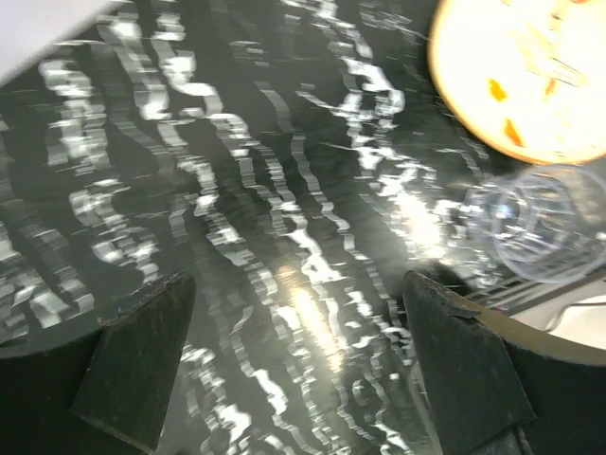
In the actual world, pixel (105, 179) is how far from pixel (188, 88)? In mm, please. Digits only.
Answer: 122
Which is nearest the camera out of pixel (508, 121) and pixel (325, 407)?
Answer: pixel (508, 121)
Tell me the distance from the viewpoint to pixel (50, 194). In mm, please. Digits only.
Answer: 369
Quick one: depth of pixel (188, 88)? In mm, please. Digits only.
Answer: 346
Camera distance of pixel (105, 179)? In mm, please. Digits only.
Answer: 363
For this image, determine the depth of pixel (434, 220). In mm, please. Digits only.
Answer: 347
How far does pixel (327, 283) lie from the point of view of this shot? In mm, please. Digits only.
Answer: 362
